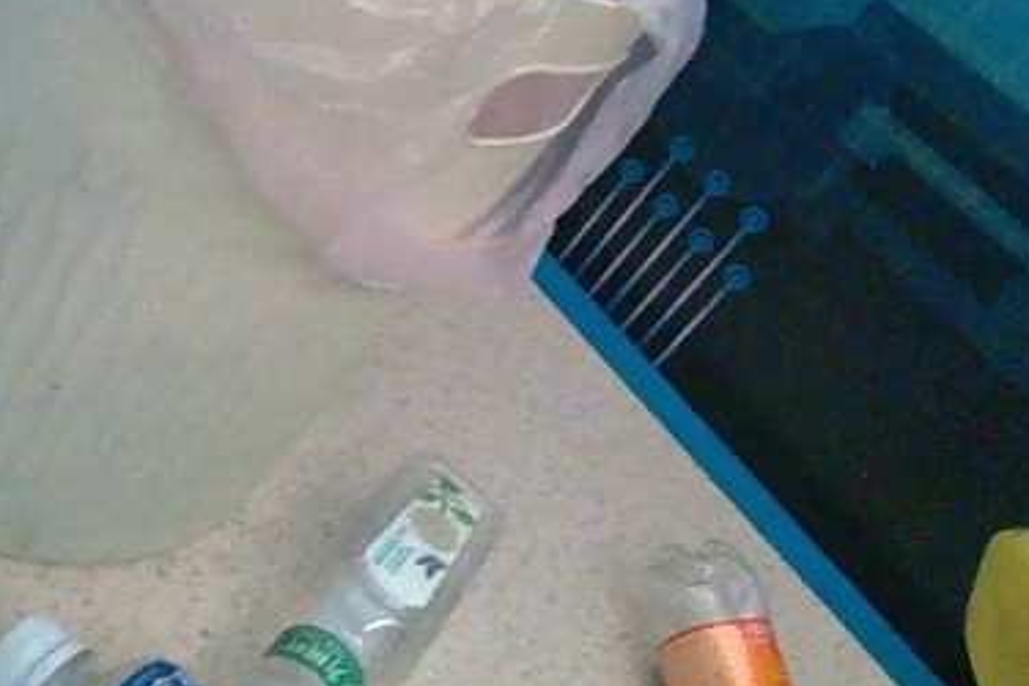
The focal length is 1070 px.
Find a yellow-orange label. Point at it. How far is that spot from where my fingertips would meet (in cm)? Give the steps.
Where the fingertips would meet: at (442, 583), depth ≈ 9.3 cm
Yellow-orange label: at (717, 665), depth ≈ 50.3 cm
Ahead = object depth − fingertip depth = 50.3 − 9.3 = 41.0 cm
Right of the fingertips ≈ 13.6 cm
Down from the fingertips ≈ 19.1 cm
Straight-line distance = √(ahead² + right² + down²) = √(41.0² + 13.6² + 19.1²) = 47.2 cm
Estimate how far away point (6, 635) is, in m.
0.347
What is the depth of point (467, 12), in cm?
26.6
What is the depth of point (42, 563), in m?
0.412
